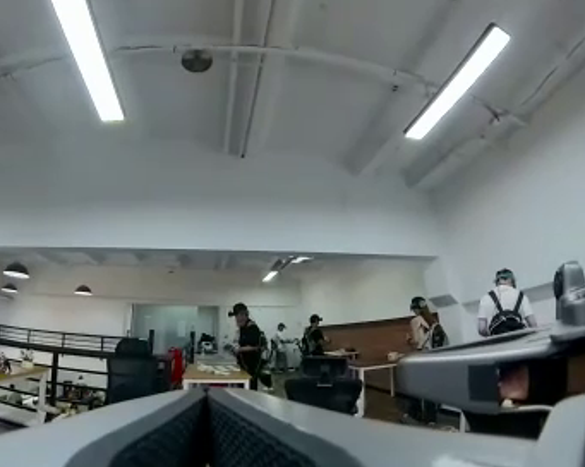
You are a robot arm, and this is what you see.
<question>In three-dimensional space, how far apart are point [338, 172] and point [103, 311]? I need it in meters.</question>
<answer>4.70 m</answer>
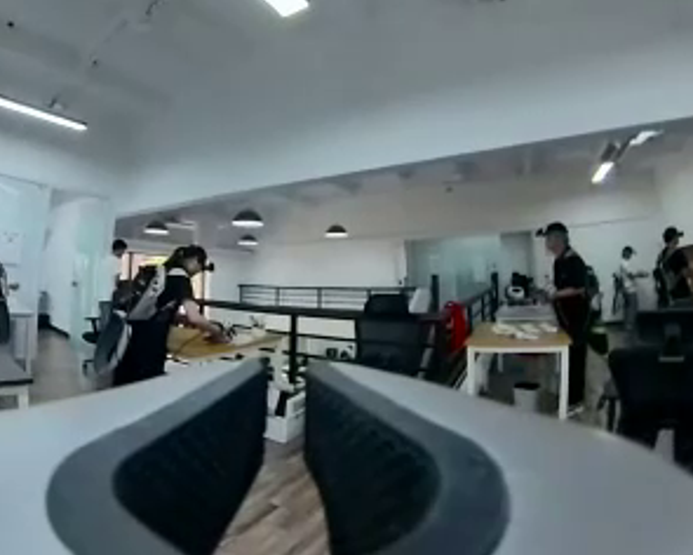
<question>In three-dimensional space, how far apart are point [468, 224] and point [590, 111]? I need it in meters.</question>
<answer>3.22 m</answer>
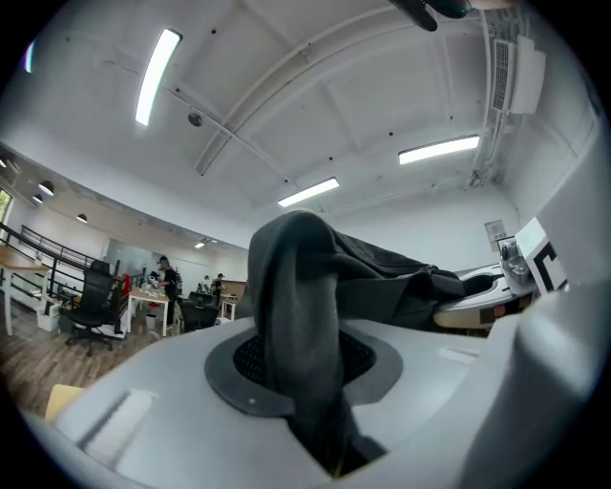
<question>In three-dimensional space, how far apart are point [330, 216] and point [295, 201]? I need it in meters.</question>
<answer>1.34 m</answer>
